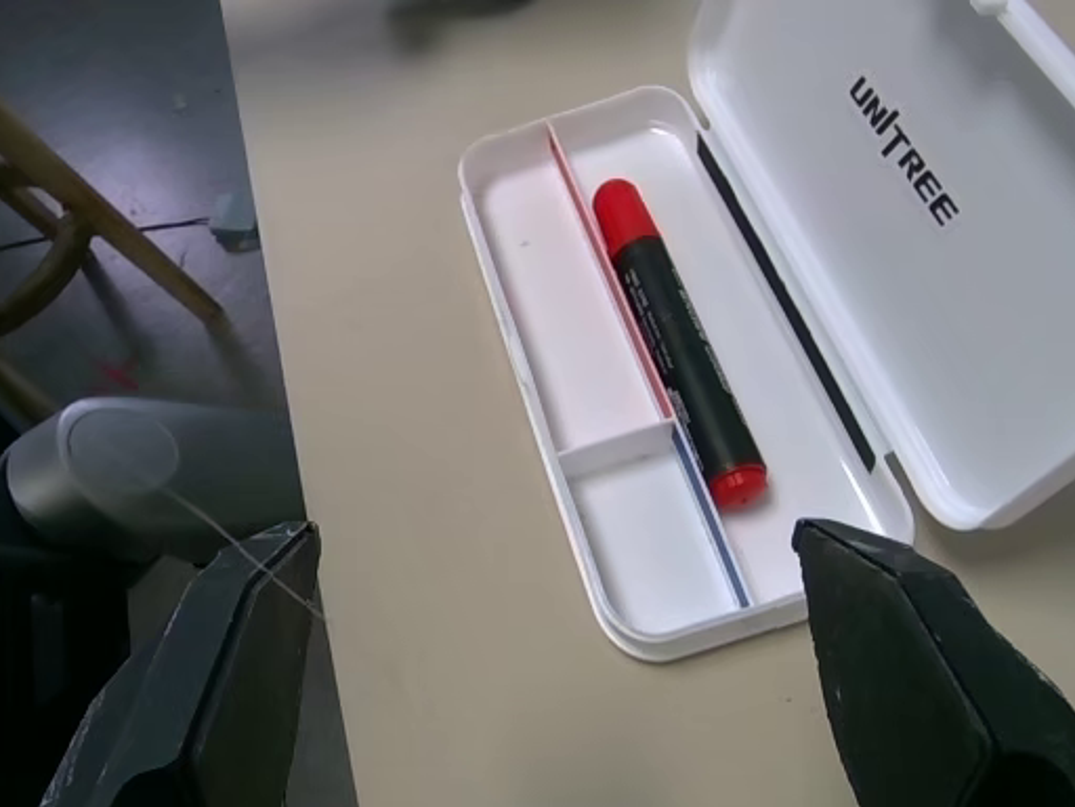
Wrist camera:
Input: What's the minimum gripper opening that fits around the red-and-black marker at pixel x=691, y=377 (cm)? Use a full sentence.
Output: In reality, the red-and-black marker at pixel x=691, y=377 is 1.7 cm wide.
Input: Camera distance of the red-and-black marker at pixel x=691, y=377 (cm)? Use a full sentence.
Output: From the viewpoint of this photo, the red-and-black marker at pixel x=691, y=377 is 24.0 cm away.
